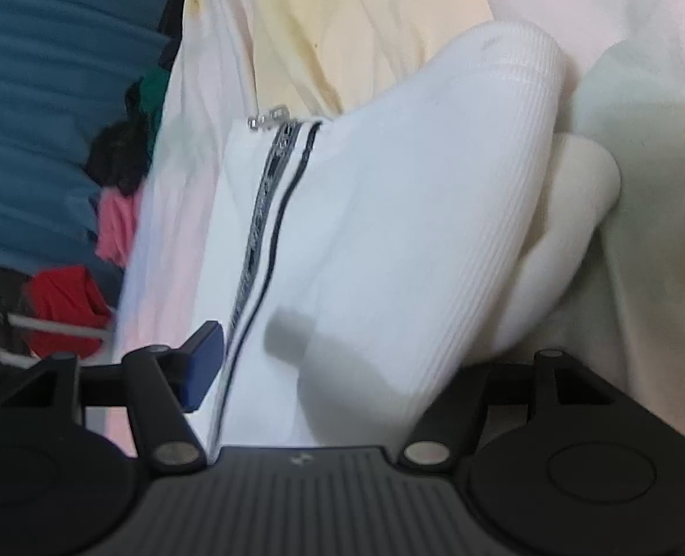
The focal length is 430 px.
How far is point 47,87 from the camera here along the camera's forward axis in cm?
109.8

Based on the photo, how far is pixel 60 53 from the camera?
41.56 inches

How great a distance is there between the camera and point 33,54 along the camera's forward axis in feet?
3.314

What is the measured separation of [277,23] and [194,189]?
151mm

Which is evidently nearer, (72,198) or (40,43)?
(40,43)

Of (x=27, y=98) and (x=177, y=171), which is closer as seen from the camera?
(x=177, y=171)

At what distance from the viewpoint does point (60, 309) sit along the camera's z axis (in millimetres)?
1137

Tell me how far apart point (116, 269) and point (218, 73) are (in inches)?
46.58

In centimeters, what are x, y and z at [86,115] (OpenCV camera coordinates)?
(-88.4, -55.1, 121.6)

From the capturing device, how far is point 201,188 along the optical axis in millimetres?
319

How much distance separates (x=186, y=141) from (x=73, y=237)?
4.178 feet

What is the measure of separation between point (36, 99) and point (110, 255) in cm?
62.8

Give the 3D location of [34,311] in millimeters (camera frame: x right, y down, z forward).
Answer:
(-964, 130, 1100)

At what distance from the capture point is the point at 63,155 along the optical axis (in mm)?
1231

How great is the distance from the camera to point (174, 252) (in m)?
0.351

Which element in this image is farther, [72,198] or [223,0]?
[72,198]

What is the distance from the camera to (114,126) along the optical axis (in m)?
1.083
